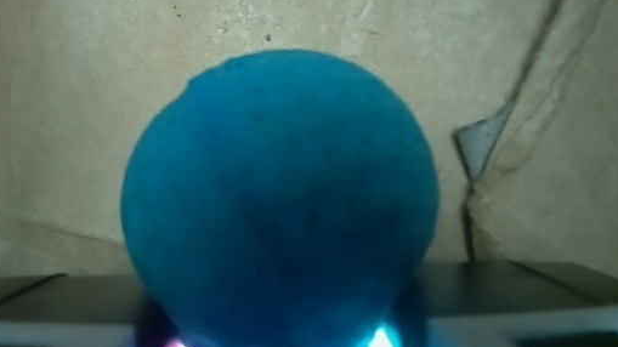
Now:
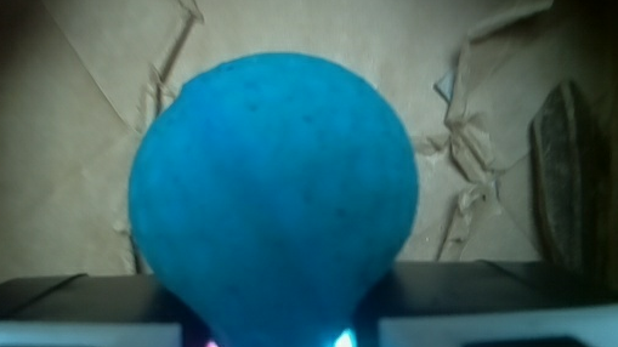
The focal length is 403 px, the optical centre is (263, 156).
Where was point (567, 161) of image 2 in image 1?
out of view
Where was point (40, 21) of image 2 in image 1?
out of view
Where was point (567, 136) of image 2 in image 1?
out of view
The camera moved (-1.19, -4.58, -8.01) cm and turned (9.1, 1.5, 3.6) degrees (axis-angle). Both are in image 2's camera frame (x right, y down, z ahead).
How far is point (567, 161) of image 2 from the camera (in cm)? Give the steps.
In image 1: out of view, so can't triangulate
Depth by eye ~ 12.5 cm
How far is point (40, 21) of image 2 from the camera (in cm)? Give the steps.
In image 1: out of view, so can't triangulate
Depth by eye ~ 15.9 cm
